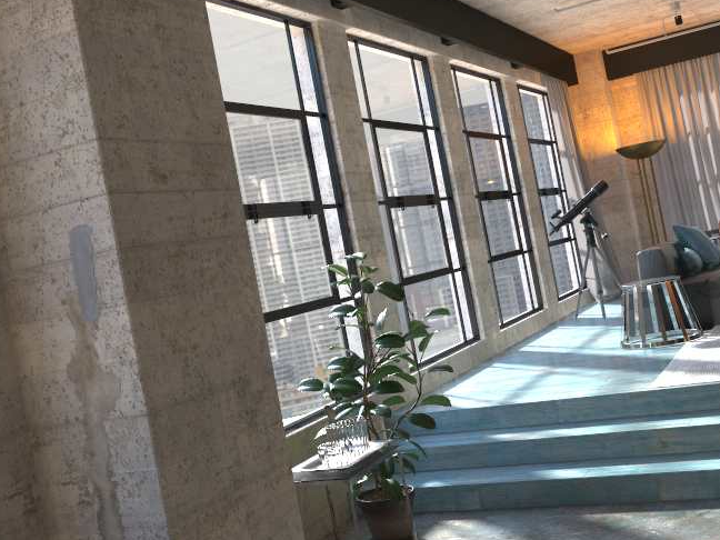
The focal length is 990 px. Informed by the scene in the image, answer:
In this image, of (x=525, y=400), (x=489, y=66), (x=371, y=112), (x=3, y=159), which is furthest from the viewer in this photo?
(x=489, y=66)

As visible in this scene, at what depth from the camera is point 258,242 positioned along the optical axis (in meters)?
5.62

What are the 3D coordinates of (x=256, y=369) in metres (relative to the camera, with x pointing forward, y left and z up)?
(4.16, 0.44, -0.42)

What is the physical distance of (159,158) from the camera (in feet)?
12.4

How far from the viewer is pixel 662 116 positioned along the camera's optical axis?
43.4 ft

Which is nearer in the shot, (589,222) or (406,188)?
(406,188)

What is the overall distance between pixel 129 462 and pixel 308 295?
2.65m

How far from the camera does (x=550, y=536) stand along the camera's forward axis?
16.2 ft

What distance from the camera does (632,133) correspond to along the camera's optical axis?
13489 millimetres

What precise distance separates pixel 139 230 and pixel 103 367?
0.52 m

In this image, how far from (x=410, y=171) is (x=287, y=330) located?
263 cm

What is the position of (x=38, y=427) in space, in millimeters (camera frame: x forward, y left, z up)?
(3685, 1222, -598)

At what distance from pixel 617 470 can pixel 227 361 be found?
2.45 m

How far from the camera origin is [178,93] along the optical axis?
3.97 meters

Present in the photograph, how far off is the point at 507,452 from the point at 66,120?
11.3ft

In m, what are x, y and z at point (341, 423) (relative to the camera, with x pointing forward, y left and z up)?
(4.94, 0.09, -0.77)

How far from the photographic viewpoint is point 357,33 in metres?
7.28

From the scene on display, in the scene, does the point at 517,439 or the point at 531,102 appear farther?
the point at 531,102

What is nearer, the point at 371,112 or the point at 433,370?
the point at 433,370

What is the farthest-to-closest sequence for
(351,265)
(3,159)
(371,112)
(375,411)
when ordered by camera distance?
1. (371,112)
2. (351,265)
3. (375,411)
4. (3,159)

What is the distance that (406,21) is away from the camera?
766 cm

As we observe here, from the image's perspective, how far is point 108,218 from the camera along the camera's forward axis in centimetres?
346

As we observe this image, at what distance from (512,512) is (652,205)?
8.87 metres
